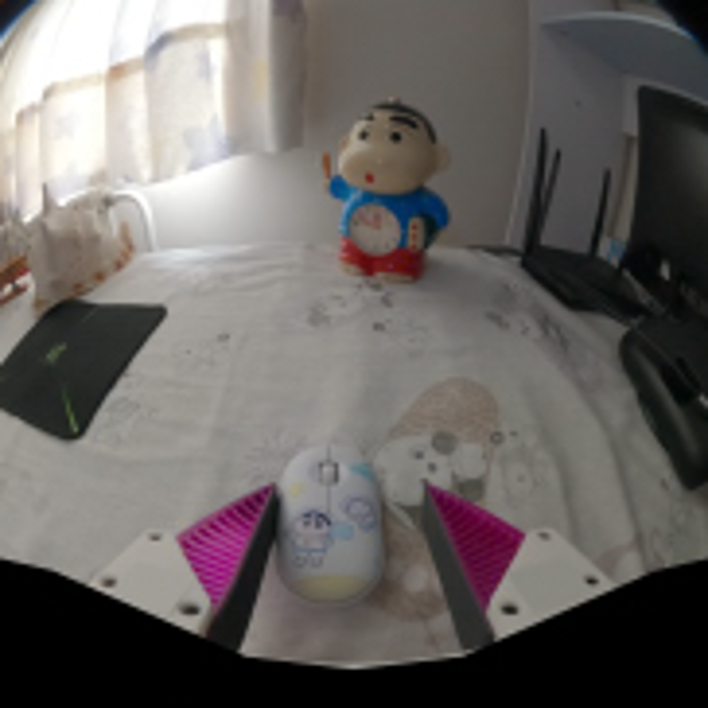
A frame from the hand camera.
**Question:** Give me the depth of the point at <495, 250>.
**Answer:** It's about 49.6 cm away.

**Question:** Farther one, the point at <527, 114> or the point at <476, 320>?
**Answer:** The point at <527, 114> is farther.

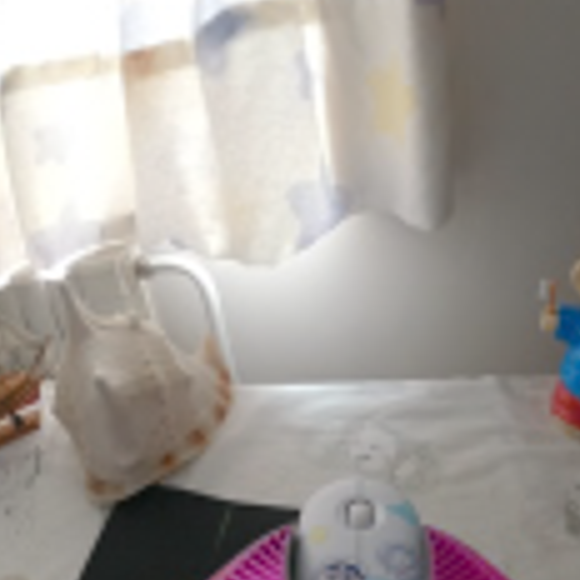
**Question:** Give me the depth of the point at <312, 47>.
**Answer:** It's about 50.3 cm away.

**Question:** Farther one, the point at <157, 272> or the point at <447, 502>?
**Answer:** The point at <157, 272> is farther.

